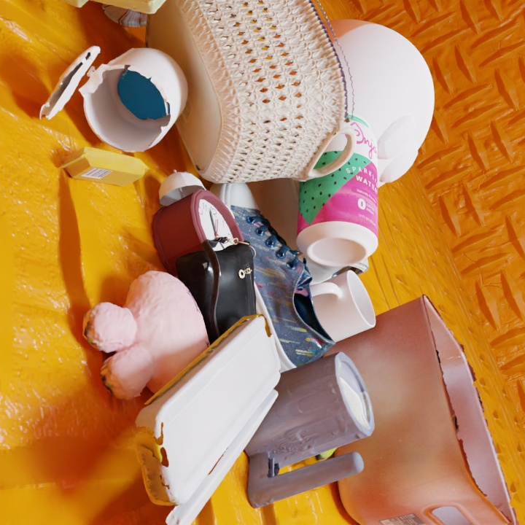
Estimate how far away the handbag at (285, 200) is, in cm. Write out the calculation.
Edge pixels: (252, 196), (354, 130)
Real size ≈ 15.6 cm
Size in pixels = sqrt((354 - 252)^2 + (196 - 130)^2) = 121 px
Focal length ≈ 670 px
Depth = focal length * real size / size in pixels = 670 * 15.6 / 121 = 86.4 cm
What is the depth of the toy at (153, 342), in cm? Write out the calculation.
Edge pixels: (101, 374), (199, 308)
Real size ≈ 8.7 cm
Size in pixels = sqrt((199 - 101)^2 + (374 - 308)^2) = 118 px
Depth = focal length * real size / size in pixels = 670 * 8.7 / 118 = 49.4 cm
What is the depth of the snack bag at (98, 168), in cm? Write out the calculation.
Edge pixels: (66, 160), (145, 172)
Real size ≈ 6.7 cm
Size in pixels = sqrt((145 - 66)^2 + (172 - 160)^2) = 80 px
Depth = focal length * real size / size in pixels = 670 * 6.7 / 80 = 56.1 cm
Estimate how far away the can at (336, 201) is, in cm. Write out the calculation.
Edge pixels: (353, 117), (352, 265)
Real size ≈ 16.9 cm
Size in pixels = sqrt((353 - 352)^2 + (265 - 117)^2) = 148 px
Depth = focal length * real size / size in pixels = 670 * 16.9 / 148 = 76.5 cm
